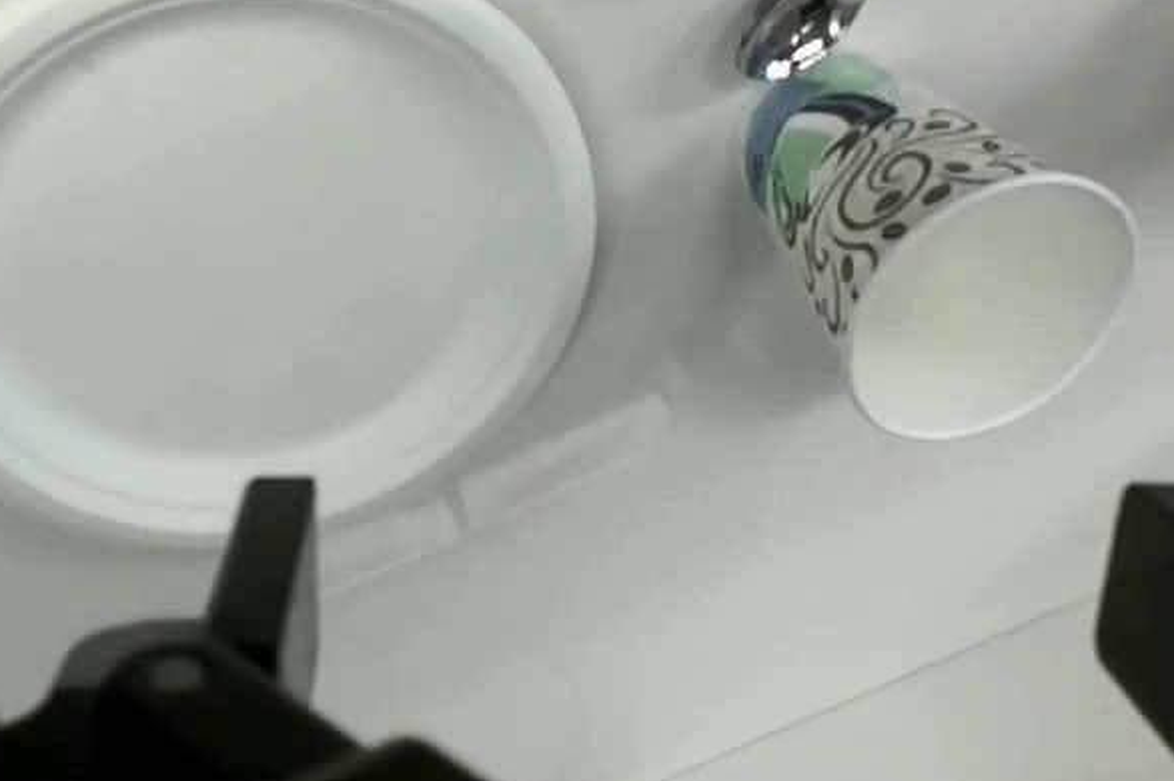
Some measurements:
If you measured from the camera, would the patterned cup at pixel 958,251 or the white plate at pixel 237,215 be closer? Answer: The patterned cup
How wide is the patterned cup at pixel 958,251, for grasping purposes? Roughly is fine. Answer: Approximately 8 cm
I'm curious how long the patterned cup at pixel 958,251 is. Roughly is fine. Answer: Approximately 12 cm
